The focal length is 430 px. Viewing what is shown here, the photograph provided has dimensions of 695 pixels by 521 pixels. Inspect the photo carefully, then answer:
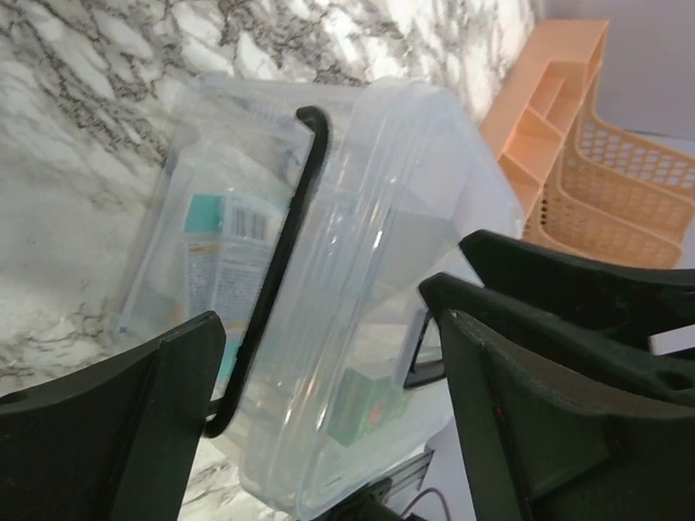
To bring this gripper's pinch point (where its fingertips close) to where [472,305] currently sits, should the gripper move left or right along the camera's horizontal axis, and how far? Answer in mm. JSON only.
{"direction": "right", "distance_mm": 50}

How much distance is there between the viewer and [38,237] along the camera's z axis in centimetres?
17.6

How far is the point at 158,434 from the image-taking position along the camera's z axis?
0.317ft

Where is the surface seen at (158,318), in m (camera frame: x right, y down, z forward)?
(-0.100, 0.027, 0.220)

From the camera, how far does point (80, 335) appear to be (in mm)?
205

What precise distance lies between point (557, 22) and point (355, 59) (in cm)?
44.9

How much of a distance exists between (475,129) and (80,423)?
16.8 cm

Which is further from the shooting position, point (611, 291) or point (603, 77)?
point (603, 77)

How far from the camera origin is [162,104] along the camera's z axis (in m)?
0.201

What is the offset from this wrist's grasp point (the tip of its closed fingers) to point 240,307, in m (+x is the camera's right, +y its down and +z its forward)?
(-0.051, 0.003, 0.075)

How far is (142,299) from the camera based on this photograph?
0.698 feet

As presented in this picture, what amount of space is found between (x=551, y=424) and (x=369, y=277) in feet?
0.267

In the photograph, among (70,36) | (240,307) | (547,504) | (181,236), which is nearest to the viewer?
(547,504)

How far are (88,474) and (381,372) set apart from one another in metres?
0.125

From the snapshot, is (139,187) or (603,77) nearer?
(139,187)

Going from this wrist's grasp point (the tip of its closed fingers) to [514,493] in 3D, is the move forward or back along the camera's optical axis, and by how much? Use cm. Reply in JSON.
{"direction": "back", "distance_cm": 6.4}

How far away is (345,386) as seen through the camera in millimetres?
155

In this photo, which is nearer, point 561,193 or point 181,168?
point 181,168

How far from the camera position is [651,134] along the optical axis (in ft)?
2.662

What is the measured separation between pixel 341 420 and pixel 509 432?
0.090m

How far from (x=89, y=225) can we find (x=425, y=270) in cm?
15.2

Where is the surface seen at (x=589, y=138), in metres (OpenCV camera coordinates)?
(0.409, -0.220, 0.727)

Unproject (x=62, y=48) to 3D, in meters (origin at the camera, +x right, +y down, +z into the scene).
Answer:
(-0.112, -0.084, 0.163)

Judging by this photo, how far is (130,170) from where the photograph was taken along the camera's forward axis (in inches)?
7.84

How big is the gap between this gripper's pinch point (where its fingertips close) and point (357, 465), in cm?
8.3

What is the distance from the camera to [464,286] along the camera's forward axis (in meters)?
0.151

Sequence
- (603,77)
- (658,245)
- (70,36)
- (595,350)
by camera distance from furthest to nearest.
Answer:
(603,77) > (658,245) > (70,36) > (595,350)
